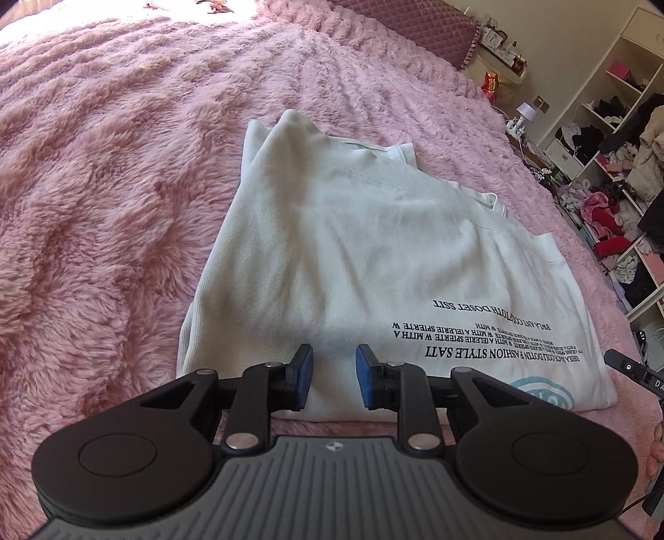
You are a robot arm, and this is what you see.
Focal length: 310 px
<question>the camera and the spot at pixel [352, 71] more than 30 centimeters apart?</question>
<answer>yes</answer>
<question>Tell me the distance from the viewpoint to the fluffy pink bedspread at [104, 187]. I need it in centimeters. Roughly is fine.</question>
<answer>It's 16 centimeters away.</answer>
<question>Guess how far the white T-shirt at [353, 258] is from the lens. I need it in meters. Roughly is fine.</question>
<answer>It's about 0.22 meters away.</answer>
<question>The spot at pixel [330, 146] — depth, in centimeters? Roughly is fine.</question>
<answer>I'd say 31 centimeters.</answer>
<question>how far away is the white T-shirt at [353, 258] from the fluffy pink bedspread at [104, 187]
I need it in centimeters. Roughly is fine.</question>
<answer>I get 18 centimeters.</answer>
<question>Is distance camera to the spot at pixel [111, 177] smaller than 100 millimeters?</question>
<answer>no</answer>
